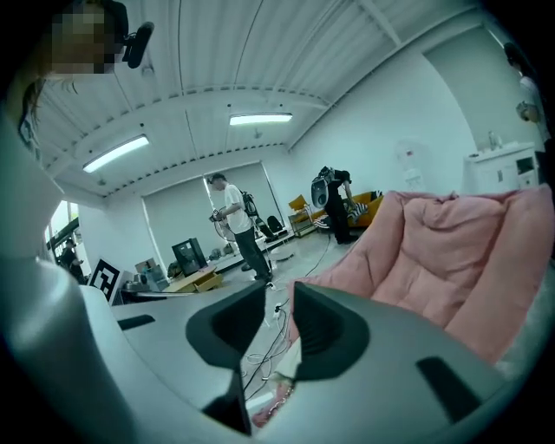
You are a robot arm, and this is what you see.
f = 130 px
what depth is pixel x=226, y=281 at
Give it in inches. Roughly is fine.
93 inches

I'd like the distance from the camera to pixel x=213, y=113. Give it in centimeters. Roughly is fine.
167 centimeters

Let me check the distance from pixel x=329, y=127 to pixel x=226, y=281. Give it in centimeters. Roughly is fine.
396 centimeters

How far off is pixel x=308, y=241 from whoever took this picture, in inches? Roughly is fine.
118 inches

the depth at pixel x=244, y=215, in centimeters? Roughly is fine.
175 centimeters

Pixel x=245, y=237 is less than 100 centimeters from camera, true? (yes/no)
No

